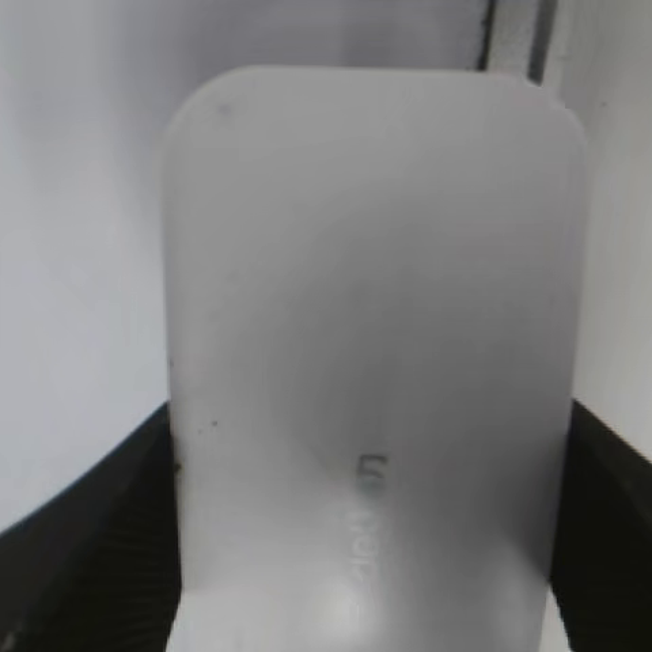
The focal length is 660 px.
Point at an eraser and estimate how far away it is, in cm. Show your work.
Position in the image: (370, 299)
Edge pixels: (169, 359), (573, 359)
Size in pixels = 573 - 169 = 404 px
True size ≈ 5.9 cm
Distance = focal length × true size / size in pixels = 660 × 5.9 / 404 = 9.6 cm
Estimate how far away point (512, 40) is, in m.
0.150
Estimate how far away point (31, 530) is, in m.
0.078
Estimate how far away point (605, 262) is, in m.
0.181
